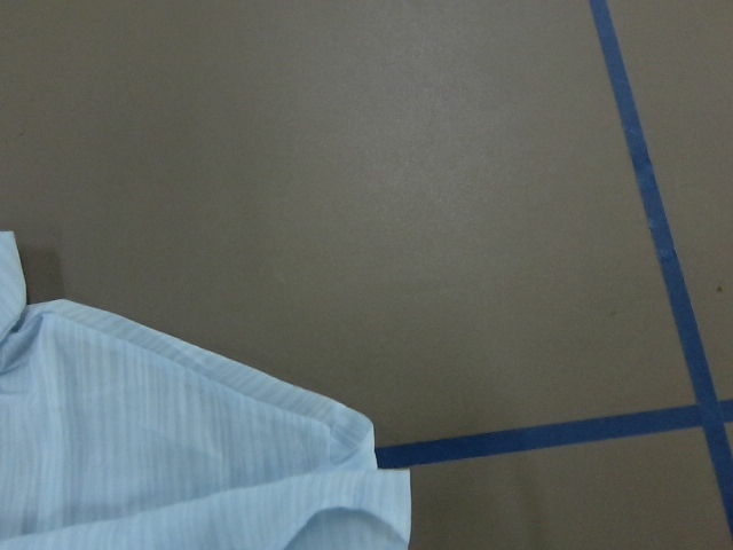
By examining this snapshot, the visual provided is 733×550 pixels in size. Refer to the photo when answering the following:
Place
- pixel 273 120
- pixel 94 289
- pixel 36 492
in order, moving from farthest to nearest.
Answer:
1. pixel 273 120
2. pixel 94 289
3. pixel 36 492

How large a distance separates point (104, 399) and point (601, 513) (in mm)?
228

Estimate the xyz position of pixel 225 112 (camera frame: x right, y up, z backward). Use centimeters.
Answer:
(-7.7, 8.6, -28.5)

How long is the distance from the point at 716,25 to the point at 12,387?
0.414 meters

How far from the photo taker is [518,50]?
0.970 ft

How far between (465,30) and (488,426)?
0.705 feet

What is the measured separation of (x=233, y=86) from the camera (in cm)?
28.9

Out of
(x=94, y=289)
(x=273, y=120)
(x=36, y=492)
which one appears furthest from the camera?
(x=273, y=120)

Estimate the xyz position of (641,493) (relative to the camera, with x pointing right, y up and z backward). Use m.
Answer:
(0.122, -0.098, -0.236)

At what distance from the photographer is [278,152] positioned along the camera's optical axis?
27.9 cm

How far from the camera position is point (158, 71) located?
291 millimetres

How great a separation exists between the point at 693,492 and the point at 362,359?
16.0 centimetres

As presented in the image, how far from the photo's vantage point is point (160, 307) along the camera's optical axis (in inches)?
10.07

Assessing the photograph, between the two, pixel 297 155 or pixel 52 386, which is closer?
pixel 52 386

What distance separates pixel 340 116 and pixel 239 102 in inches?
2.17

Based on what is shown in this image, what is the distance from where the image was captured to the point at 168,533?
22.0 cm

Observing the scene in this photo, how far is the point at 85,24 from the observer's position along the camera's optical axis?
0.299 metres

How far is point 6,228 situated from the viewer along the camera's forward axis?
0.875 feet

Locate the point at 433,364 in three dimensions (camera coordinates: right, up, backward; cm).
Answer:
(3.1, -4.3, -25.0)

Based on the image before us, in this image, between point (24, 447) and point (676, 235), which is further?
point (676, 235)

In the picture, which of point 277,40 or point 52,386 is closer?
point 52,386

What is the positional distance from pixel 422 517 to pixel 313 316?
0.102 metres

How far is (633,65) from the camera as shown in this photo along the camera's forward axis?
293 millimetres
